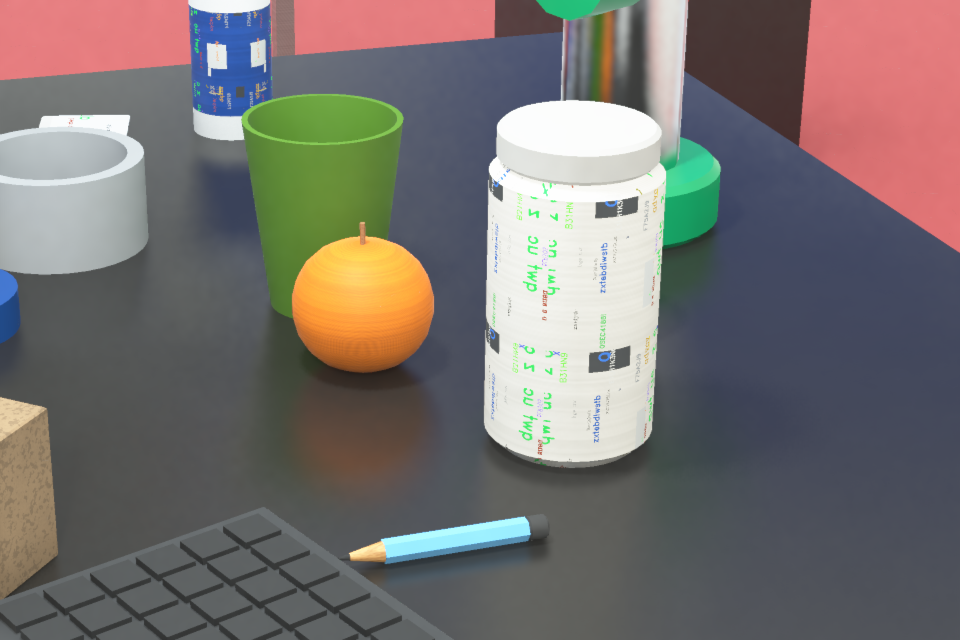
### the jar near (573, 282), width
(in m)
0.071 meters

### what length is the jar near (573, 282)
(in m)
0.153 meters

